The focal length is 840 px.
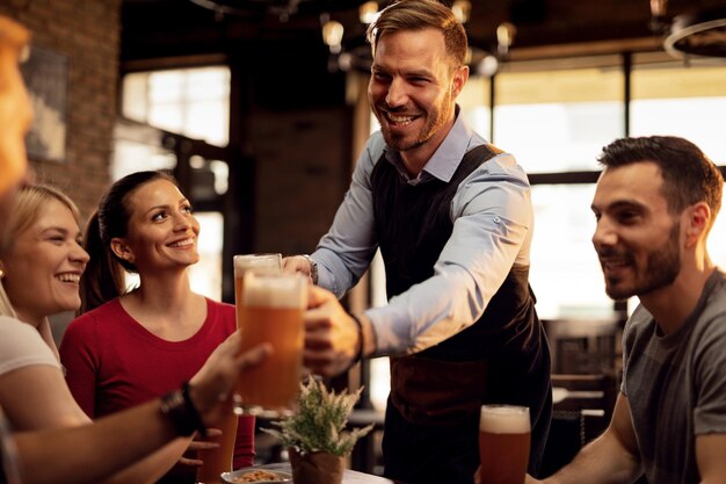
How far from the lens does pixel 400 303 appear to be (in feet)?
4.63

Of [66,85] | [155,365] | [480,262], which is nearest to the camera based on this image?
[480,262]

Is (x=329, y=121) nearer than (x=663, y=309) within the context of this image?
No

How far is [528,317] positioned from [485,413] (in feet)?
1.79

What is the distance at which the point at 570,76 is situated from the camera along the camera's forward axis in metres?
7.15

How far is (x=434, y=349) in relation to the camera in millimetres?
2008

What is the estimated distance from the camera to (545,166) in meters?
7.00

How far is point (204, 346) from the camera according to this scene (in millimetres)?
2430

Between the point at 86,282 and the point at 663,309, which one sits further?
the point at 86,282

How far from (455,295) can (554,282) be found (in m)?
5.63

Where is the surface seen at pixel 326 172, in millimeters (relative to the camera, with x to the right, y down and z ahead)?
(-342, -651, 7840)

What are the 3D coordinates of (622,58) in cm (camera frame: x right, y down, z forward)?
(214, -152, 693)

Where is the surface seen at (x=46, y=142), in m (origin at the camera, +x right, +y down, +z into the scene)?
(-2.08, -0.66, 5.52)

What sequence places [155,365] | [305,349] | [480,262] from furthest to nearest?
[155,365]
[480,262]
[305,349]

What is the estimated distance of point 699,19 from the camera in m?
3.21

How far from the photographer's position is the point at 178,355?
2.38 m

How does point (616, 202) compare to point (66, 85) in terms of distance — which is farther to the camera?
point (66, 85)

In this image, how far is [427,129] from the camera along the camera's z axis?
198 centimetres

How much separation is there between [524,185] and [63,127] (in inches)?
180

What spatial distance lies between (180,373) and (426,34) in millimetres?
1159

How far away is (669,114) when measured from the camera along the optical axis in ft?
22.0

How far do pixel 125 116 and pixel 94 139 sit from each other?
2.73ft

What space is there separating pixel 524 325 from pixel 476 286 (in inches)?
21.3
